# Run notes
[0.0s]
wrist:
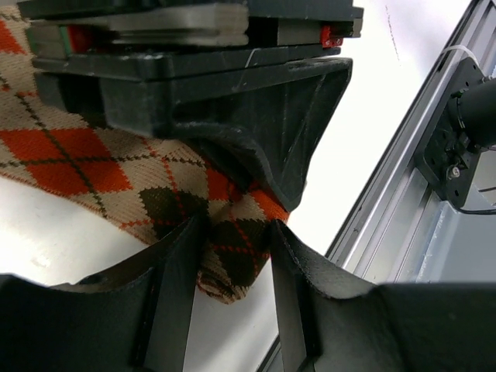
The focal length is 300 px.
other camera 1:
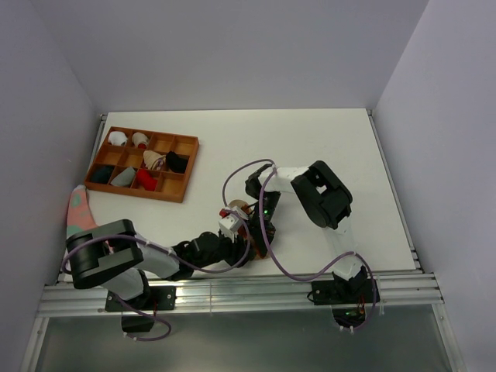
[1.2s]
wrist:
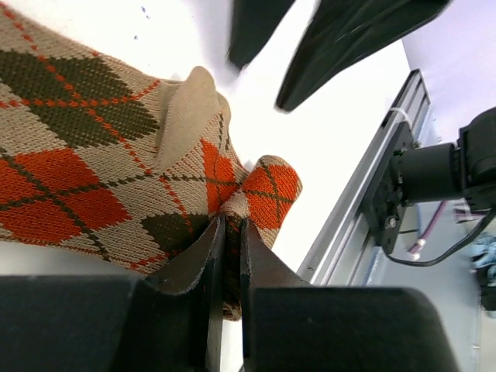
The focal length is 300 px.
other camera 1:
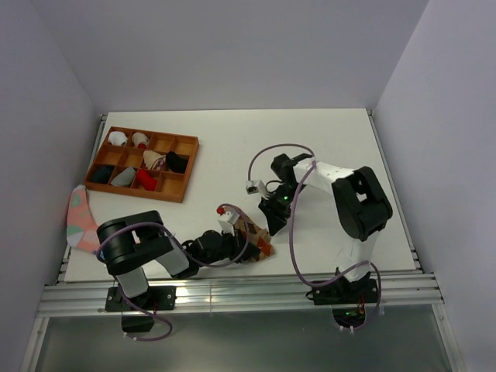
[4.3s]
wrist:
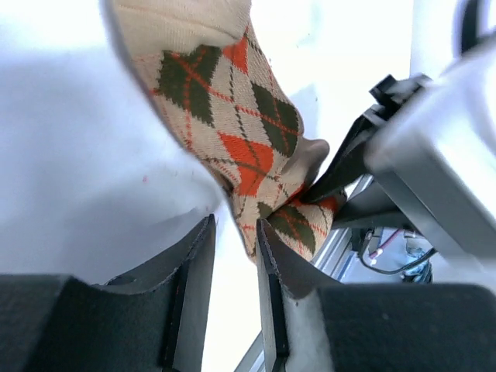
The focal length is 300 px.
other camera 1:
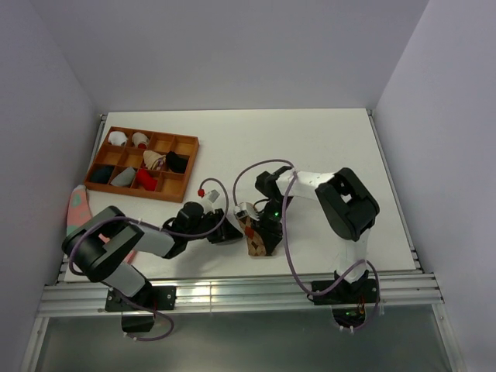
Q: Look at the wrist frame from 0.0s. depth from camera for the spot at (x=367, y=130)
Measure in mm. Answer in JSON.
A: {"value_mm": 258}
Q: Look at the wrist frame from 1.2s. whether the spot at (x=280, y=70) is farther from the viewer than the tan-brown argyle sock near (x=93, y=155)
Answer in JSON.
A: {"value": true}
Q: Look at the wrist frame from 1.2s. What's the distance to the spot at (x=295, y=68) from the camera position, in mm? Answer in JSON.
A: {"value_mm": 123}
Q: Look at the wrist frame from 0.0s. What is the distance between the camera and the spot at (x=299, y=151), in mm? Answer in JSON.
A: {"value_mm": 147}
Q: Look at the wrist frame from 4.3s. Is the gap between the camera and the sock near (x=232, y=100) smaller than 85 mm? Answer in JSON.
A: {"value": false}
